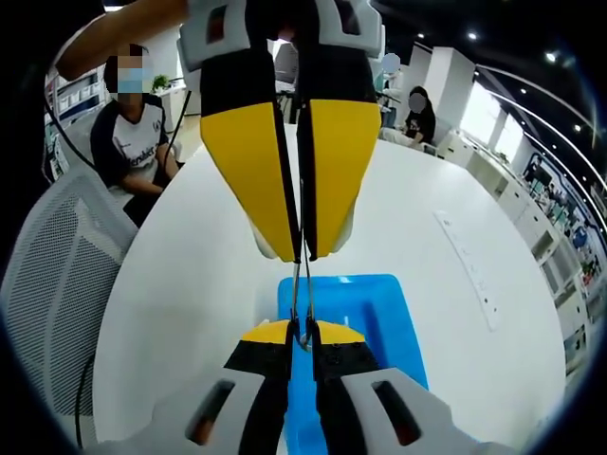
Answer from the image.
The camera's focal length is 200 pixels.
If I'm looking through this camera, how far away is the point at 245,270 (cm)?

23.2 cm

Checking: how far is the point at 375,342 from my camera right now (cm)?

18.6 cm

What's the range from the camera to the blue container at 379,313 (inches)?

8.0 in

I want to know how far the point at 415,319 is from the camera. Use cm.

21.2 cm

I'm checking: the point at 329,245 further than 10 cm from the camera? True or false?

false

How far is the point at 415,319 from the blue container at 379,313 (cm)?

6.2 cm

